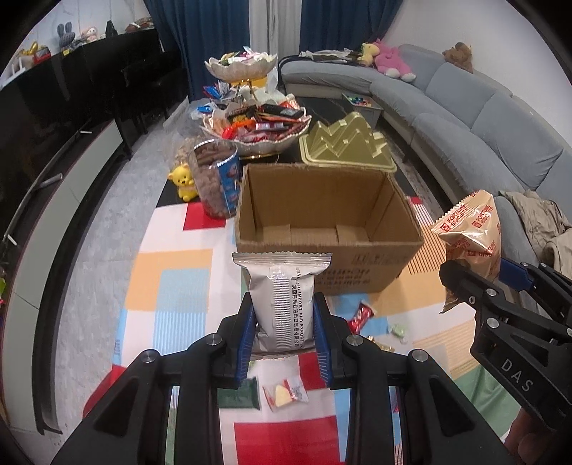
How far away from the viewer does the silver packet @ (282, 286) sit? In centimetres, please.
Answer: 9.9
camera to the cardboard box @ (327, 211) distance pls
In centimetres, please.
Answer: 39.3
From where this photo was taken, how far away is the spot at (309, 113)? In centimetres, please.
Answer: 77.6
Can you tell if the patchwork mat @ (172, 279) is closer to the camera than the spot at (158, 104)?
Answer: yes
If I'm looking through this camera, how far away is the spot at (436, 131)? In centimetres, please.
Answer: 84.3
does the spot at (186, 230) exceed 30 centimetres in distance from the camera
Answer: yes
